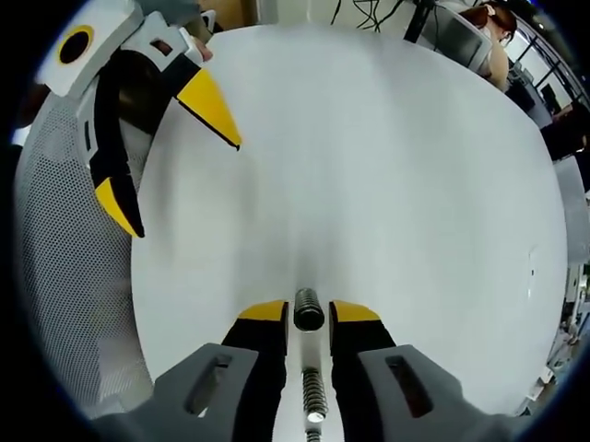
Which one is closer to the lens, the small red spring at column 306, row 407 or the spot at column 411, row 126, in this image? Not in frame
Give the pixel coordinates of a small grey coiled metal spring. column 308, row 310
